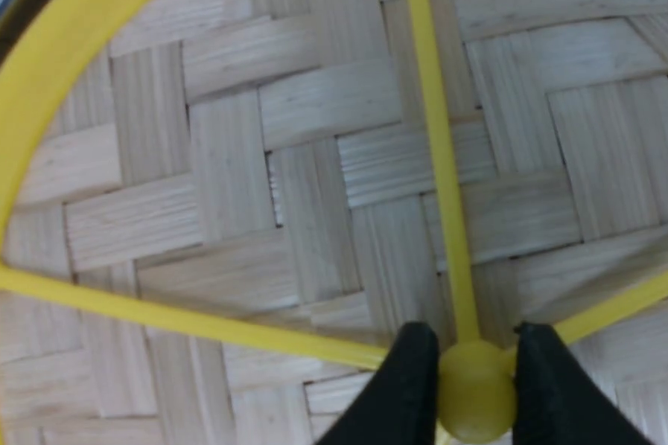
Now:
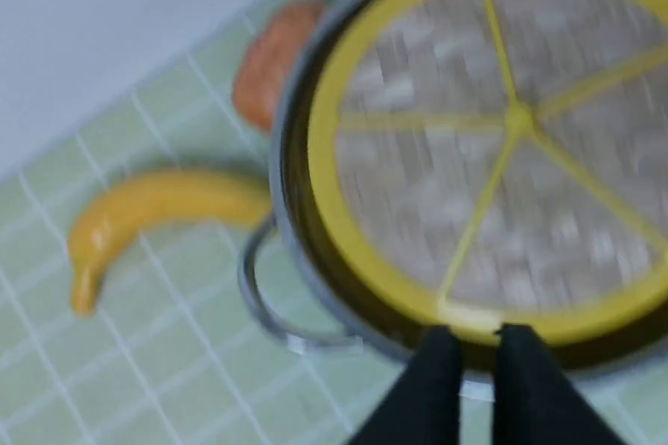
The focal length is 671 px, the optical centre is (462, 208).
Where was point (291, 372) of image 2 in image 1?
out of view
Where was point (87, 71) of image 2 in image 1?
out of view
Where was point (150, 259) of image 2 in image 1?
out of view
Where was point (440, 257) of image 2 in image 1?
out of view
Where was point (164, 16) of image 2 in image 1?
out of view
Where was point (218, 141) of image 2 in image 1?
out of view
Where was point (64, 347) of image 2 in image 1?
out of view
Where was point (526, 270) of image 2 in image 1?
out of view
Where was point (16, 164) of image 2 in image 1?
out of view
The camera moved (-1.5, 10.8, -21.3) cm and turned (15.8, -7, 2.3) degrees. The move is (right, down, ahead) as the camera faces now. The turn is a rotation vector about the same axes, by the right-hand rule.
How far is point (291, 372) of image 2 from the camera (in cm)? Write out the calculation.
In image 1: out of view, so can't triangulate
Depth ~ 41.7 cm
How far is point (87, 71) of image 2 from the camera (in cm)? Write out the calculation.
In image 1: out of view, so can't triangulate
Depth ~ 42.2 cm
